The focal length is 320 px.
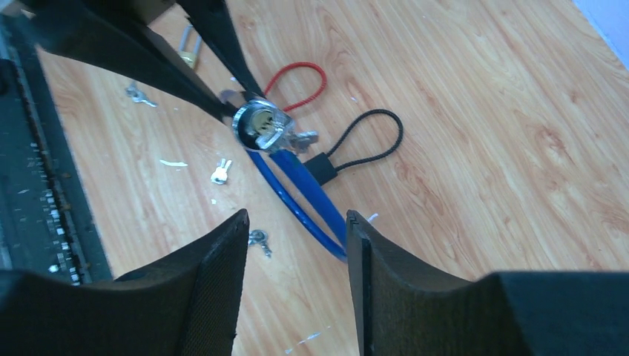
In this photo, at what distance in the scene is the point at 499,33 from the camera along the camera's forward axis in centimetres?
43.9

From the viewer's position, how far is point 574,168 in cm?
39.5

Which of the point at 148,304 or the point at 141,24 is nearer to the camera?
the point at 148,304

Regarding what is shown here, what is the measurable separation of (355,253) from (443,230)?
0.303 meters

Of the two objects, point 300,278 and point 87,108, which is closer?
point 300,278

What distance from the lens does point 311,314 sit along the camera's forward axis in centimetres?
35.6

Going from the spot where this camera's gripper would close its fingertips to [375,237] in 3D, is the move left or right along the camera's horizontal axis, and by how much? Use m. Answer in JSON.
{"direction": "right", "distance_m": 0.028}

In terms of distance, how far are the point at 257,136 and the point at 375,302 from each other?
9.3 centimetres

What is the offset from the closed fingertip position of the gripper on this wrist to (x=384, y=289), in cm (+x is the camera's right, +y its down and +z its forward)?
(2.2, 0.6, -7.8)

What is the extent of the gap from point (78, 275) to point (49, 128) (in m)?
0.196

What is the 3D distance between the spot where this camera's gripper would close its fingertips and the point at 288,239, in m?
0.233

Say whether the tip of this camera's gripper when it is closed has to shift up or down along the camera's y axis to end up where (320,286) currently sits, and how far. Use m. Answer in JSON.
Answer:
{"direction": "down", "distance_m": 0.106}

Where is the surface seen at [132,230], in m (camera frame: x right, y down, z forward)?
(-0.213, 0.064, 0.377)

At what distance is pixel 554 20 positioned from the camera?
0.443m

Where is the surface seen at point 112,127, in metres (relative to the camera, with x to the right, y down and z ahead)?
(-0.256, -0.063, 0.407)

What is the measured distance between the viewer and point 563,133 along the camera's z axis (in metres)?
0.405

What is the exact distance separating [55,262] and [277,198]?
26.9 cm

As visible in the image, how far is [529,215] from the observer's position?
38.2 cm

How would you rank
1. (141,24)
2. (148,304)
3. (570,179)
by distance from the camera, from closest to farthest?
1. (148,304)
2. (141,24)
3. (570,179)

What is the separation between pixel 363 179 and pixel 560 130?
264 millimetres

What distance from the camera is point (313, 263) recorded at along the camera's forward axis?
369 millimetres

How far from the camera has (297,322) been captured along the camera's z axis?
35.4 cm

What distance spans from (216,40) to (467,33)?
40.9 cm

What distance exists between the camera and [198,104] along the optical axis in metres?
0.179

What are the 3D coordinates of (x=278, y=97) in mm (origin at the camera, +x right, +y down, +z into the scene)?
(-43, -103, 416)

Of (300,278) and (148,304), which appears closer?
(148,304)

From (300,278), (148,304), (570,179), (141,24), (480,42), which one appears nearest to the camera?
(148,304)
